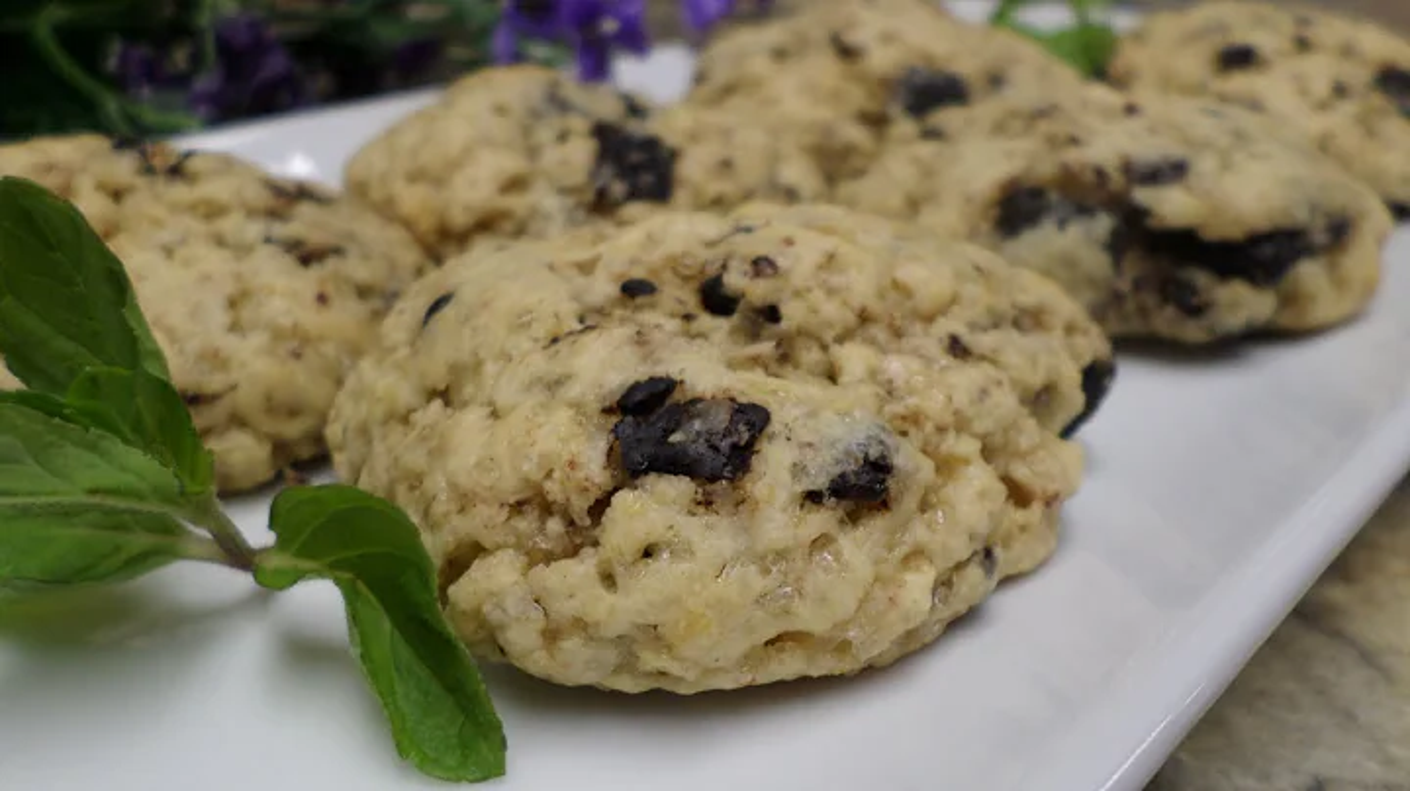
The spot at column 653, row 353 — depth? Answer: Somewhere near 0.171 metres.
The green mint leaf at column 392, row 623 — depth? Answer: Somewhere near 0.154 metres.
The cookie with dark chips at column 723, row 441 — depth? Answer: Somewhere near 0.162 metres.
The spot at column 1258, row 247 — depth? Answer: Somewhere near 0.212 metres.
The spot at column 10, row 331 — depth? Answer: Somewhere near 0.164 metres.
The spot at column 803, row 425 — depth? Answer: Somewhere near 0.165 metres.
